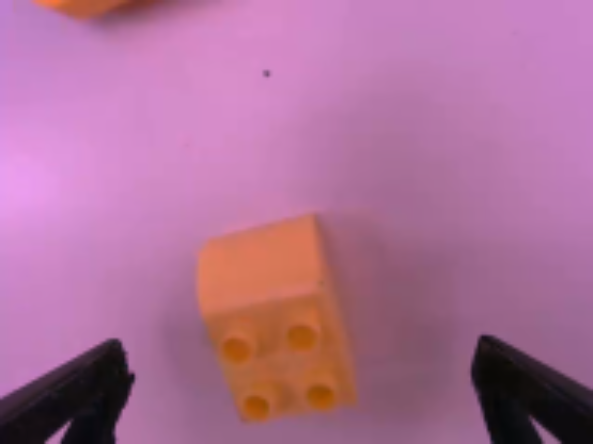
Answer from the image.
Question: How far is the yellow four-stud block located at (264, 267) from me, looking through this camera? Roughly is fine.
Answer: 9 cm

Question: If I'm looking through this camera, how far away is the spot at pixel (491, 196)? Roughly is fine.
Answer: 10 cm

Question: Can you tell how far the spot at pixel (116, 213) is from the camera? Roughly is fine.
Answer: 11 cm

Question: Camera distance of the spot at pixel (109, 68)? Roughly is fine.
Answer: 10 cm

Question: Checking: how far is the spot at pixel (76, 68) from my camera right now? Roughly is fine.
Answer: 10 cm

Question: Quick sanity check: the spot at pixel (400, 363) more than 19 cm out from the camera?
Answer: nope

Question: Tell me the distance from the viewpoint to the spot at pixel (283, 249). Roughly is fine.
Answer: 9 cm

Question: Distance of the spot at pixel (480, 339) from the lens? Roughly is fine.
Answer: 9 cm

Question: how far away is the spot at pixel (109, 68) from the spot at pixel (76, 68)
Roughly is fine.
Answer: 1 cm

